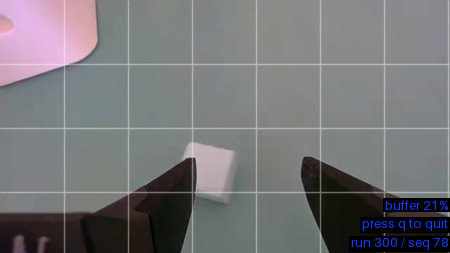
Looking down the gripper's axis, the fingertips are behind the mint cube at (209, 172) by 0.026 m.
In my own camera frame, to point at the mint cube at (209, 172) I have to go down.
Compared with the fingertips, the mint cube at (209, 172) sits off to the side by 0.020 m left.
